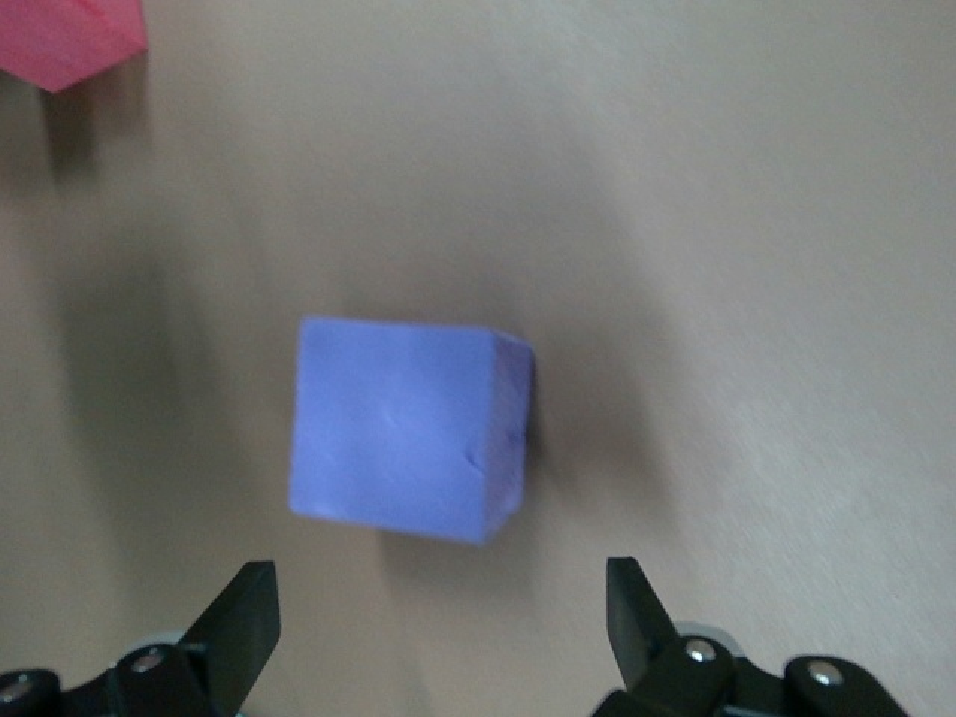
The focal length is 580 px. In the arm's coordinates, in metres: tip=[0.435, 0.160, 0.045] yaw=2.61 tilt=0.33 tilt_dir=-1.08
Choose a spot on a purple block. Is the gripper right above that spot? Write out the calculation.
Purple block: pixel (410, 410)
Spot straight below the gripper: (489, 530)
Error right in the picture ≈ -0.006 m
Error up in the picture ≈ 0.045 m
Picture right, in the arm's axes = (cos(yaw), sin(yaw)) = (cos(2.61), sin(2.61)) = (-0.862, 0.507)
Picture up, in the arm's axes = (-sin(yaw), cos(yaw)) = (-0.507, -0.862)
Move = error right * picture right + error up * picture up = -0.006 * (-0.862, 0.507) + 0.045 * (-0.507, -0.862) = (-0.018, -0.042) m
Target = tip + move = (0.435, 0.160) + (-0.018, -0.042) = (0.417, 0.118) m
Length of the move = sqrt((-0.018)^2 + (-0.042)^2) = 0.046 m
Lined up (within 0.02 m)? 0.046 >= 0.02, so no
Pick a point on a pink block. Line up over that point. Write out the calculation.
Pink block: pixel (57, 44)
Spot straight below the gripper: (489, 530)
Error right in the picture ≈ -0.183 m
Error up in the picture ≈ 0.203 m
Picture right, in the arm's axes = (cos(yaw), sin(yaw)) = (cos(2.61), sin(2.61)) = (-0.862, 0.507)
Picture up, in the arm's axes = (-sin(yaw), cos(yaw)) = (-0.507, -0.862)
Move = error right * picture right + error up * picture up = -0.183 * (-0.862, 0.507) + 0.203 * (-0.507, -0.862) = (0.055, -0.268) m
Target = tip + move = (0.435, 0.160) + (0.055, -0.268) = (0.490, -0.108) m
Length of the move = sqrt(0.055^2 + (-0.268)^2) = 0.274 m
Lined up to begin with (within 0.02 m)? 0.274 >= 0.02, so no
